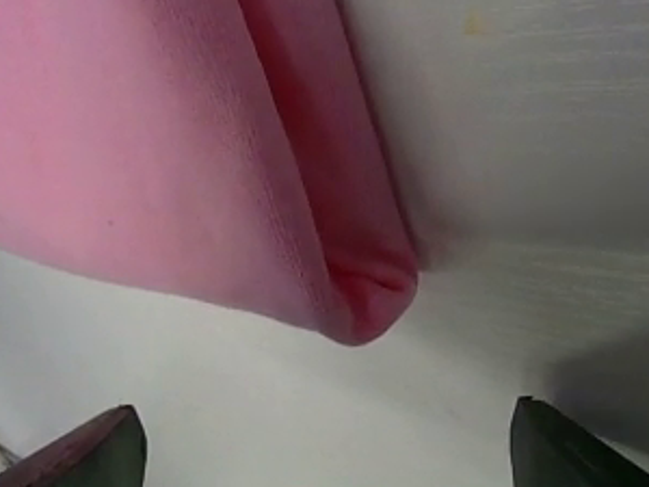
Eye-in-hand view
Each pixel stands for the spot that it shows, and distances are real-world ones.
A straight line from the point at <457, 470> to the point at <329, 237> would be 7.3 cm long.
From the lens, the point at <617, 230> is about 11.5 cm away.
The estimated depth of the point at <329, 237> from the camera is 14.5 cm.
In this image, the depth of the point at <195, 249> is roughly 15.4 cm.
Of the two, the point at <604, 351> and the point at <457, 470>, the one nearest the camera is the point at <604, 351>.
